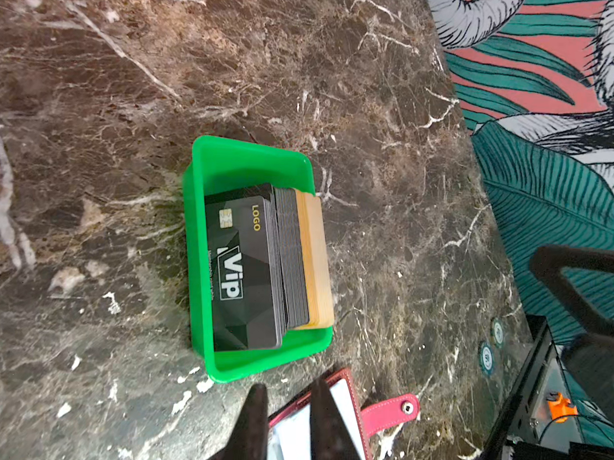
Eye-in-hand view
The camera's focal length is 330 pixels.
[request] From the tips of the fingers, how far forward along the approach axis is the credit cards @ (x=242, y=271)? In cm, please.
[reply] 10.7 centimeters along the approach axis.
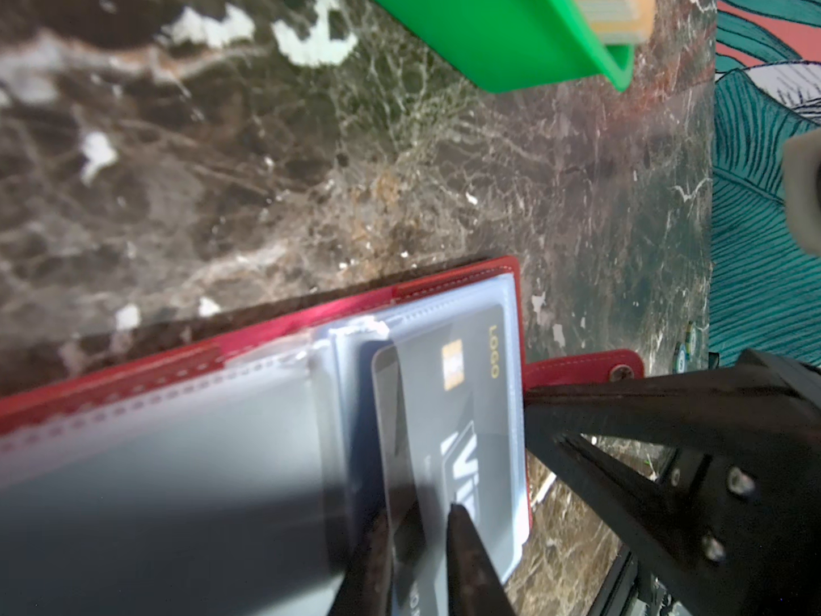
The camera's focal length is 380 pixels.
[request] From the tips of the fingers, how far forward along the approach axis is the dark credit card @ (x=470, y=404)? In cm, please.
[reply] 2.4 centimeters along the approach axis.
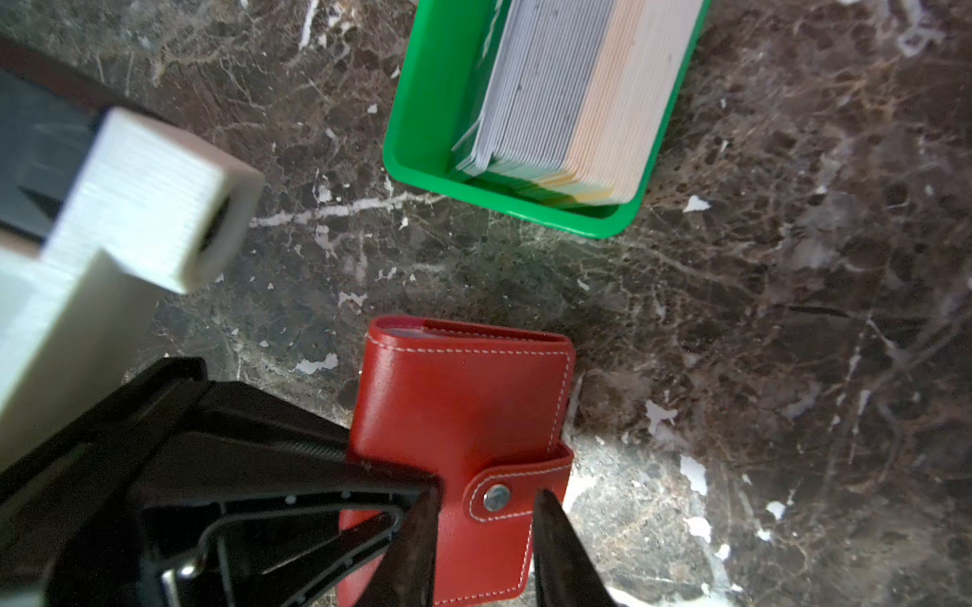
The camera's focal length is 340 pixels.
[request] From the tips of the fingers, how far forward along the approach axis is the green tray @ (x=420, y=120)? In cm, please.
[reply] 9.4 centimeters along the approach axis.
